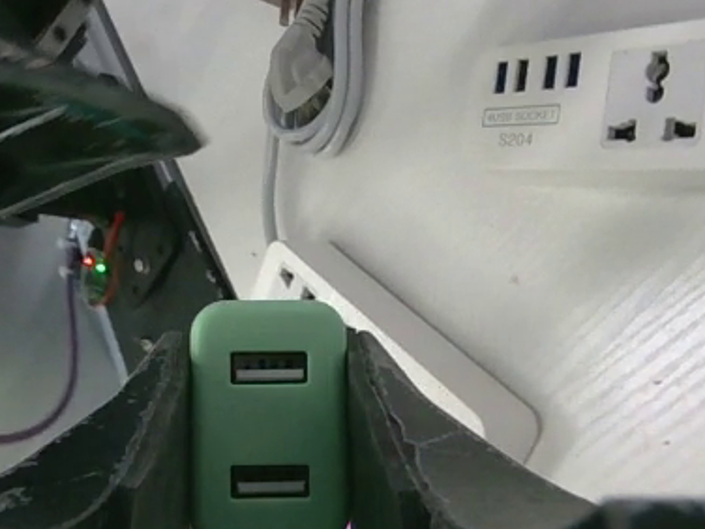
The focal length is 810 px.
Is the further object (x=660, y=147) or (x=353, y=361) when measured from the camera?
(x=660, y=147)

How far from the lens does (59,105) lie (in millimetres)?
205

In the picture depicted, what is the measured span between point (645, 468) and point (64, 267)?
1.601ft

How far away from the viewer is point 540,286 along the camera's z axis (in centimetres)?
33.1

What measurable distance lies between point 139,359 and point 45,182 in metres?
0.328

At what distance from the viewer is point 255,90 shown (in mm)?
485

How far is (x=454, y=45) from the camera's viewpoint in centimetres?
37.5

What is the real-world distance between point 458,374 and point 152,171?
311 millimetres

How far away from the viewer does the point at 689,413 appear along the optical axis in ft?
0.936

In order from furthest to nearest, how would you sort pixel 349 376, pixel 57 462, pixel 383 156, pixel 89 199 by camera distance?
1. pixel 89 199
2. pixel 383 156
3. pixel 349 376
4. pixel 57 462

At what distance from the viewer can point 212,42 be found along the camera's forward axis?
1.729ft

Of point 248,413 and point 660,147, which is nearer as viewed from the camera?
point 248,413

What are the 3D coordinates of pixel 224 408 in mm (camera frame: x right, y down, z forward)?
(-21, 23, 128)

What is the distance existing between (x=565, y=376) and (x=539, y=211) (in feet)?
0.218

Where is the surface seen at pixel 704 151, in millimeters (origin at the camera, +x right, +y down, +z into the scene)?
(108, -35, 259)

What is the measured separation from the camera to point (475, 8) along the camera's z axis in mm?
369

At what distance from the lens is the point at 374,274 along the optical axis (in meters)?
0.398

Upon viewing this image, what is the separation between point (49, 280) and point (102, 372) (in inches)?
5.10

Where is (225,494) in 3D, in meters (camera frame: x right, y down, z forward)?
(-0.020, 0.036, 0.128)

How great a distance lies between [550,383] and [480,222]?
7.5 cm

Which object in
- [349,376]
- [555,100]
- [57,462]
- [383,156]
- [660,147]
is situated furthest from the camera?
[383,156]

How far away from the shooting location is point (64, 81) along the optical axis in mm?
199

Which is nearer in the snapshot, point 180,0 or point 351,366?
point 351,366
